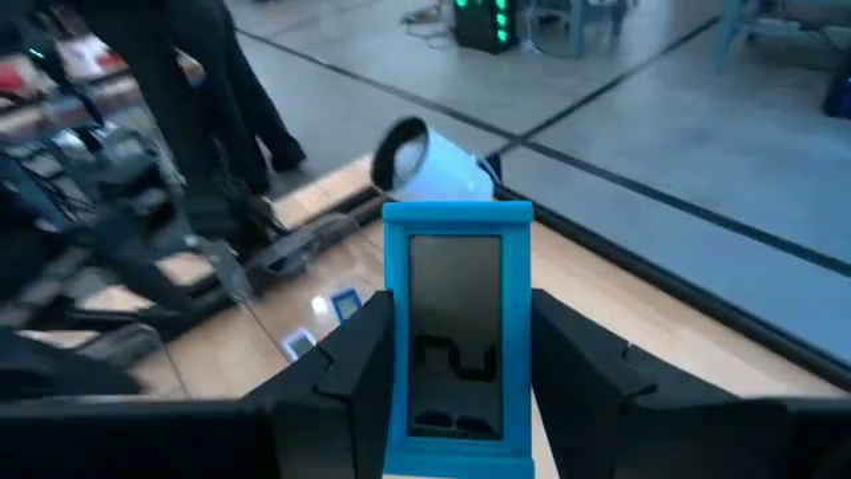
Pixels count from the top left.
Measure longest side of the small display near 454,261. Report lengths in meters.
about 0.046 m
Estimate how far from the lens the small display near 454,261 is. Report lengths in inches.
about 4.0 in
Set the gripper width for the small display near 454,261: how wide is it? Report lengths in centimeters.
about 2.1 cm
